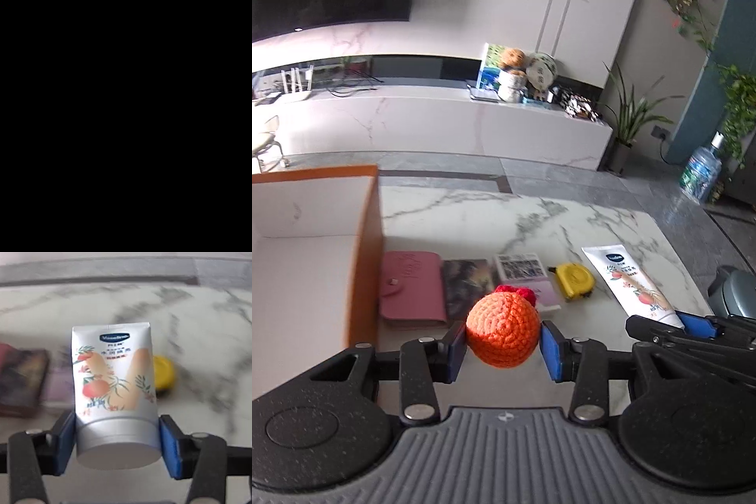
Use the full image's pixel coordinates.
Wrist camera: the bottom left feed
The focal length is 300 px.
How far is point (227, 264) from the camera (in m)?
1.401
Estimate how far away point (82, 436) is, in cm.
12.2
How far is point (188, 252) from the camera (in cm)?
144.7
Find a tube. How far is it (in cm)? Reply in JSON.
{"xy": [115, 384], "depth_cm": 13.2}
